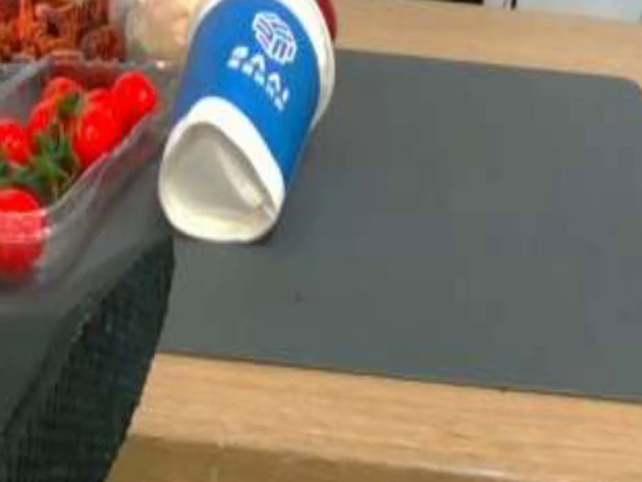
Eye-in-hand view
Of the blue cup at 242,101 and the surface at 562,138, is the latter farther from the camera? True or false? True
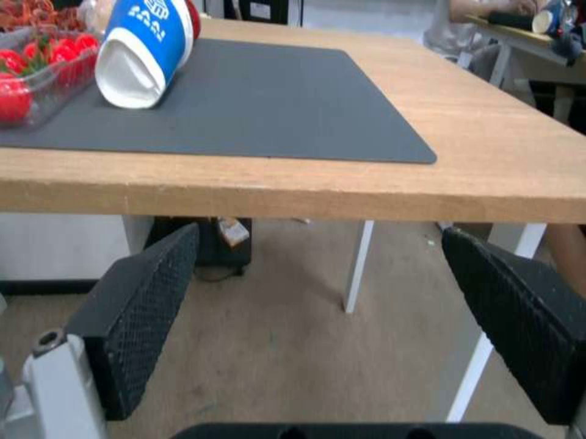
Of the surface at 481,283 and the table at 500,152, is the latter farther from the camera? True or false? True
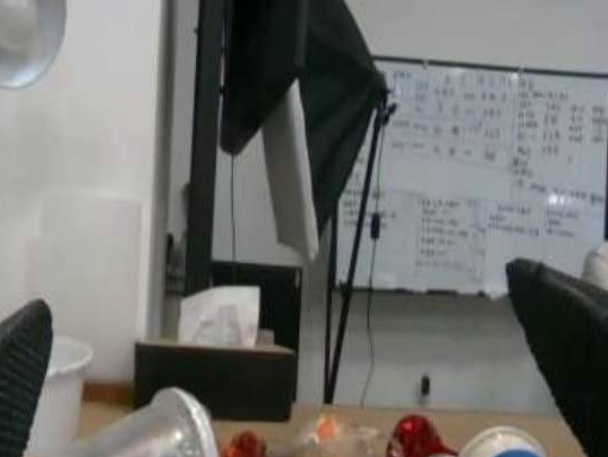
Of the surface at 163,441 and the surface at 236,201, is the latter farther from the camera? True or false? True
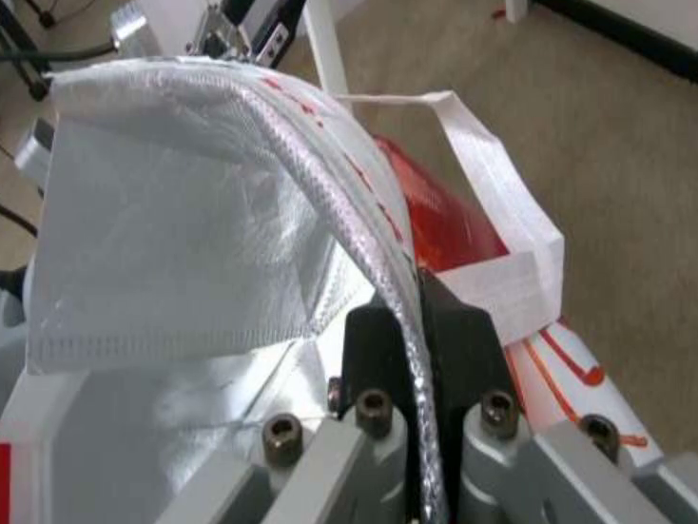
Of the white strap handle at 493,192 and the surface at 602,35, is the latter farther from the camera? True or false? True
